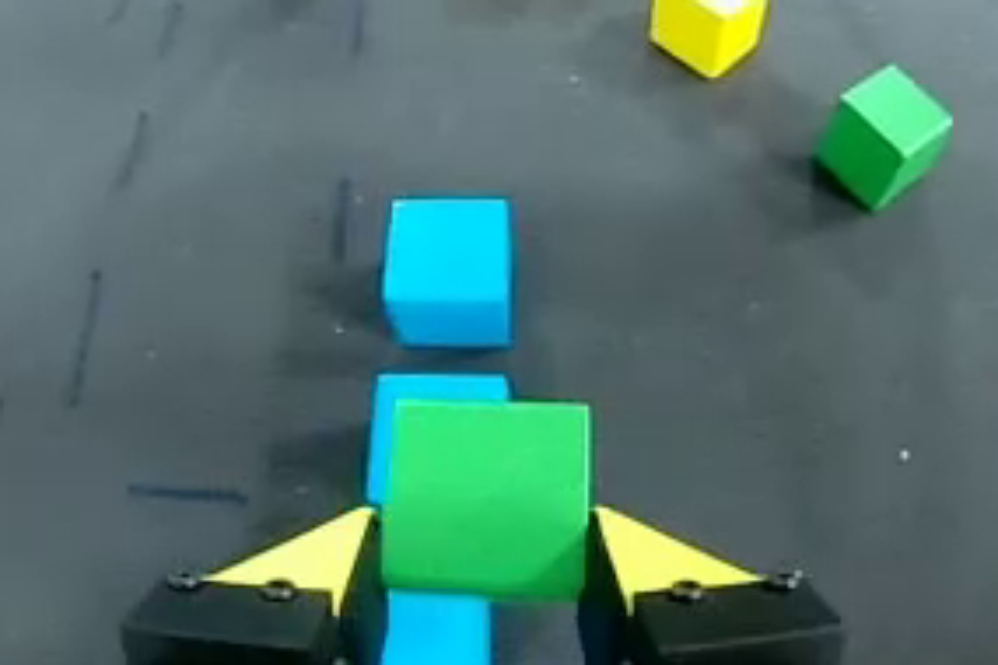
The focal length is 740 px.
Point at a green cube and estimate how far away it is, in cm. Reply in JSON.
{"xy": [484, 519], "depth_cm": 10.2}
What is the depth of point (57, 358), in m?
0.21
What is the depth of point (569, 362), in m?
0.20
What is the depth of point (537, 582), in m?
0.10
